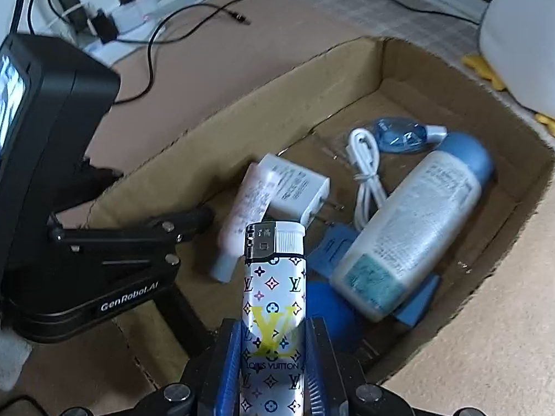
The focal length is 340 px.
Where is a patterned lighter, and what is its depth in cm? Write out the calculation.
Location: (273, 326)
Edge pixels: (245, 330), (302, 330)
Size in pixels = 302 - 245 = 57 px
Physical size ≈ 2.0 cm
Distance from the camera = focal length * physical size / size in pixels = 340 * 2.0 / 57 = 11.9 cm
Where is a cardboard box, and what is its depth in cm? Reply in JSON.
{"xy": [529, 183], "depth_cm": 18.6}
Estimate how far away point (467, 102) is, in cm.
20.2
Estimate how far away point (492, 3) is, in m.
0.22
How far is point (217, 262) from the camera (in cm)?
19.8
